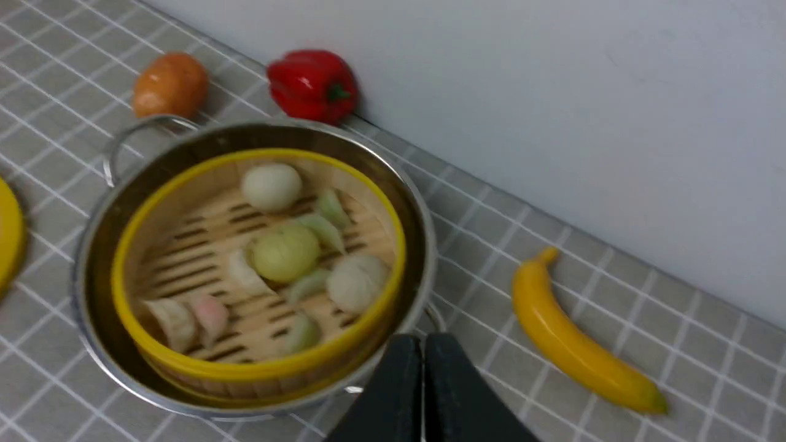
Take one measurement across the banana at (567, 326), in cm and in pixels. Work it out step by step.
Physical size ≈ 15.7 cm
Endpoints: (522, 264), (625, 406)
Size in the image = √((625 - 522)² + (406 - 264)²) = 175 px
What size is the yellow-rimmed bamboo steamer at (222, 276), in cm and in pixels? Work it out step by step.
Physical size ≈ 22.9 cm
Endpoints: (111, 276), (401, 276)
Size in the image = 401 - 111 = 290 px
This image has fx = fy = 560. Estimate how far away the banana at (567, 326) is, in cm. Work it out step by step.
Depth = focal length × physical size / size in the image = 560 × 15.7 / 175 = 50.2 cm
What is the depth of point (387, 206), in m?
0.50
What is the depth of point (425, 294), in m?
0.46
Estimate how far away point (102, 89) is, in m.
0.69
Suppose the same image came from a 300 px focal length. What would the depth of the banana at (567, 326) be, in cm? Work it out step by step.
Depth = focal length × physical size / size in the image = 300 × 15.7 / 175 = 26.9 cm
